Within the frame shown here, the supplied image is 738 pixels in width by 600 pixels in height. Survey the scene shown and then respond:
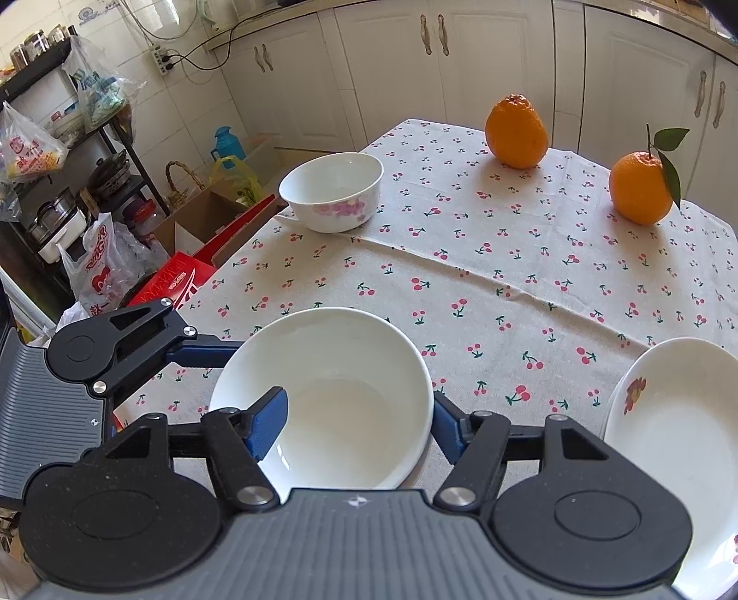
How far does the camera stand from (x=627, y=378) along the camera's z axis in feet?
0.50

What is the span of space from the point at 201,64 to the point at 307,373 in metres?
1.86

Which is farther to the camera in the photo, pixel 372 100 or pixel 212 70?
pixel 212 70

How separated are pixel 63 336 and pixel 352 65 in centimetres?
130.0

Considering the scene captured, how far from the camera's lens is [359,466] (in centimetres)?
14.6

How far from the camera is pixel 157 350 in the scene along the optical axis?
0.16 m

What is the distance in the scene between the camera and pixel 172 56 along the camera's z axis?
1.10 m

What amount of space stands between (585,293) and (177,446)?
300mm

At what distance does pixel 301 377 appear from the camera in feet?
0.57

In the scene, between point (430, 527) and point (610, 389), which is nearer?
point (430, 527)

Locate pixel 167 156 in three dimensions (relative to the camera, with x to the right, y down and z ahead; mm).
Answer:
(-954, -806, 1399)

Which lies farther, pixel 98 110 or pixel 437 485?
pixel 98 110

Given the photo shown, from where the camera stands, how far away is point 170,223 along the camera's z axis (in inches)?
37.39

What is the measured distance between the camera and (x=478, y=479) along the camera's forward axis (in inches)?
2.42

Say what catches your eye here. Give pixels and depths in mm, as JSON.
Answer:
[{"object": "small bowl", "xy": [331, 190], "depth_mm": 372}]

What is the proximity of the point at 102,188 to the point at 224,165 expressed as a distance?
1.843ft

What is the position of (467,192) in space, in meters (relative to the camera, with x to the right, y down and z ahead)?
(0.124, -0.139, 0.355)

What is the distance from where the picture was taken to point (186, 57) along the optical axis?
1.18 m
